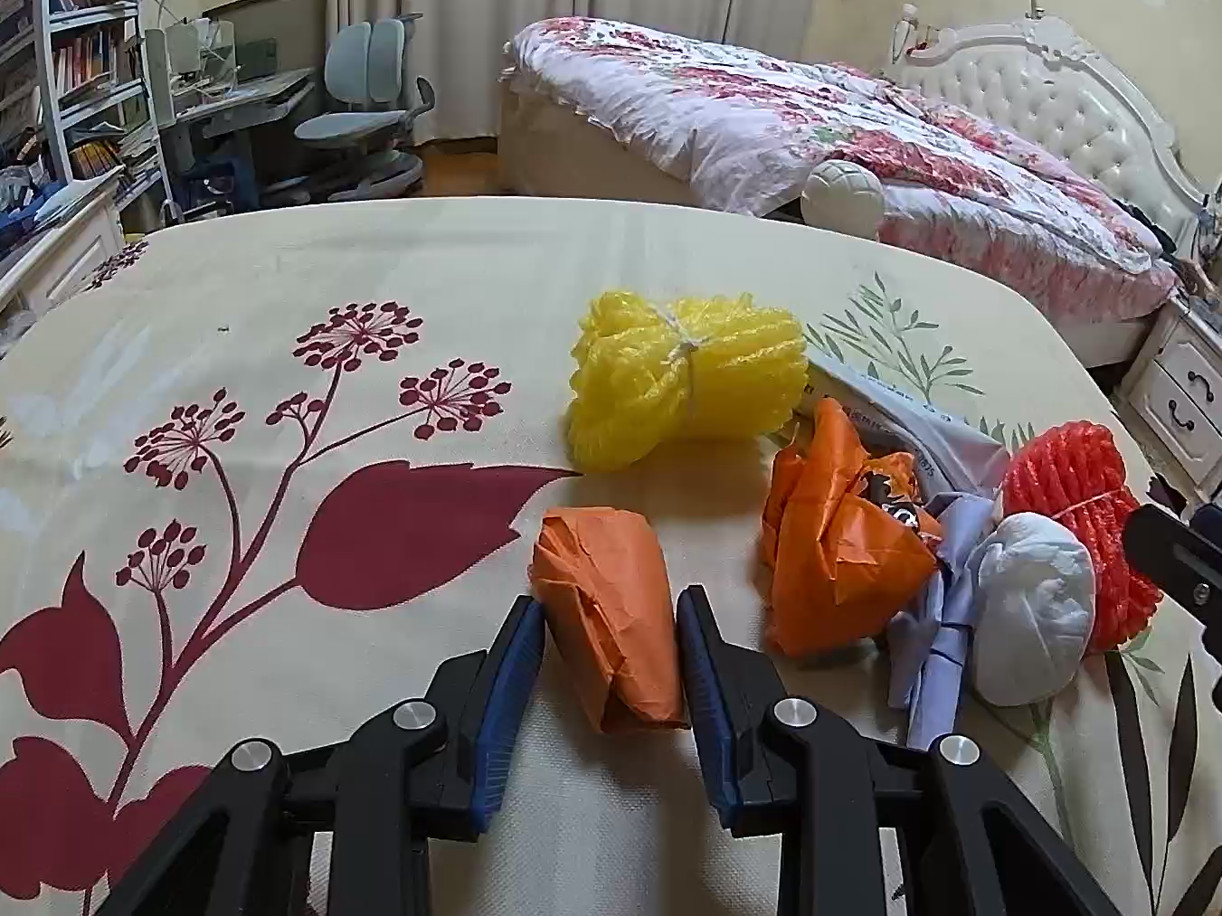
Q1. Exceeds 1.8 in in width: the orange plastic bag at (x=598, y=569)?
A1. no

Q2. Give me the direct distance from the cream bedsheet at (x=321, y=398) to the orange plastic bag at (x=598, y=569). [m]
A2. Straight line: 0.13 m.

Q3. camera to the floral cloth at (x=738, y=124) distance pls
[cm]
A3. Estimated at 56 cm.

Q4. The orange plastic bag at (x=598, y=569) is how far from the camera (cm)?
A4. Depth: 11 cm.

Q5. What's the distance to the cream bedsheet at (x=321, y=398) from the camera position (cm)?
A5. Somewhere near 18 cm.

